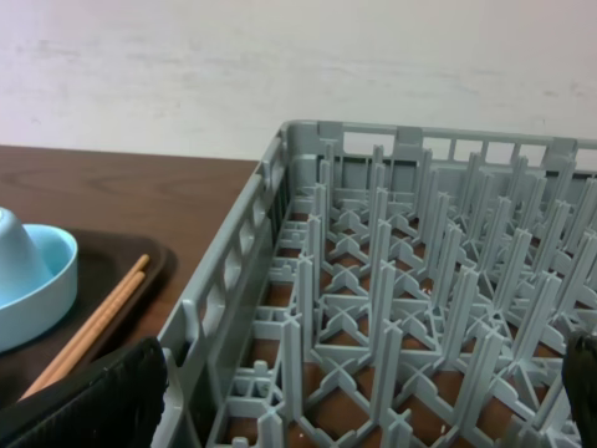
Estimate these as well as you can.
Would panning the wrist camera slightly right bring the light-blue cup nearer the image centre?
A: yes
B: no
B: no

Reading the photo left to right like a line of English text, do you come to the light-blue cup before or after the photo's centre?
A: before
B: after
A: before

